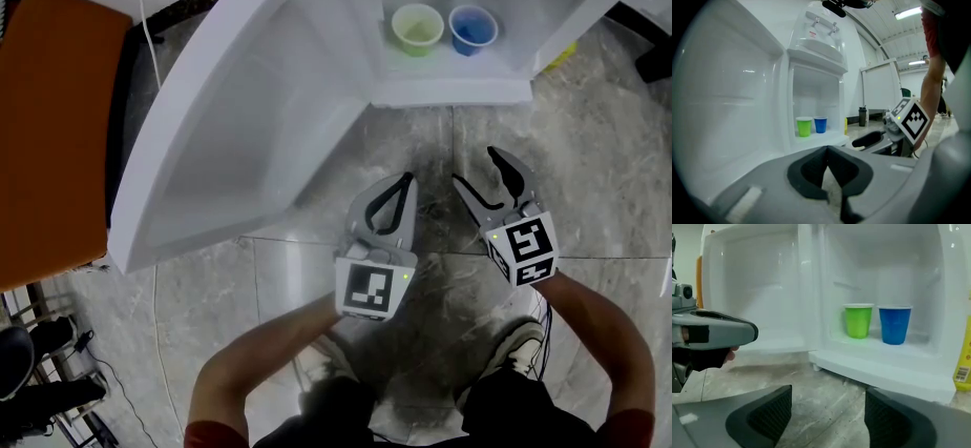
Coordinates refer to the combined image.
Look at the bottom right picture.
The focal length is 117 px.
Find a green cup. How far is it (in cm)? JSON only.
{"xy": [858, 322], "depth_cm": 26.4}
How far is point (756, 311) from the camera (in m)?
0.28
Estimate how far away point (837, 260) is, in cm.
28.3
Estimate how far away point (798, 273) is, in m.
0.27
